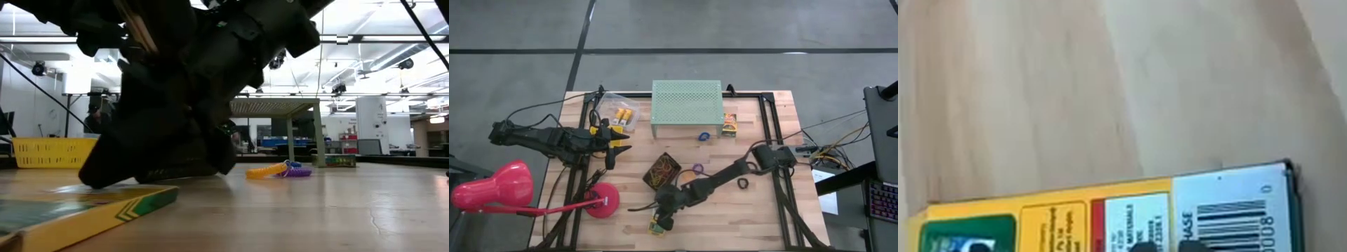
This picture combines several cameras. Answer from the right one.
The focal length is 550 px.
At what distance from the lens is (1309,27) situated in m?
0.119

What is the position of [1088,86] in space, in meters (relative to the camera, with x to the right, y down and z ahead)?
(-0.009, -0.010, 0.141)

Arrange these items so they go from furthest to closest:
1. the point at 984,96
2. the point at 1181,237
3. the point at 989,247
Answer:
the point at 984,96 → the point at 989,247 → the point at 1181,237

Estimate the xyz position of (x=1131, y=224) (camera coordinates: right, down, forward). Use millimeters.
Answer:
(2, 21, 114)

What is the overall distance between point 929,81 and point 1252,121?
0.102 m

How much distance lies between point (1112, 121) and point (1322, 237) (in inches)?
2.20

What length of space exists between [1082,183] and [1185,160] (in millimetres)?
27

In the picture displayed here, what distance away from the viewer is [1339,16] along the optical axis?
0.117 meters

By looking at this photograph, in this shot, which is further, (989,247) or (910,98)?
(910,98)

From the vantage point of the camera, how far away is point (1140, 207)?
0.374 ft

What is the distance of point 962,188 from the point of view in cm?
15.0

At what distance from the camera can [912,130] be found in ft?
0.546

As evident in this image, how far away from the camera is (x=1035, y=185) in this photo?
0.139m

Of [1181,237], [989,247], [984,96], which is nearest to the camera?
[1181,237]

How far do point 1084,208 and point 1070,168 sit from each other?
1.8 centimetres

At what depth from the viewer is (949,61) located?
0.551 feet

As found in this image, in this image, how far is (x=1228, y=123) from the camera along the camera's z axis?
12.1 centimetres

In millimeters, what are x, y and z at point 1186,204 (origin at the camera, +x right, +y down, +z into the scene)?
(13, 16, 110)

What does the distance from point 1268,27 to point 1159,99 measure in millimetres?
29

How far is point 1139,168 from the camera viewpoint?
0.127 m

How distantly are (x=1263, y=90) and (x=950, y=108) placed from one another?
0.298 ft

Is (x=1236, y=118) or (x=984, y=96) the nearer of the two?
(x=1236, y=118)
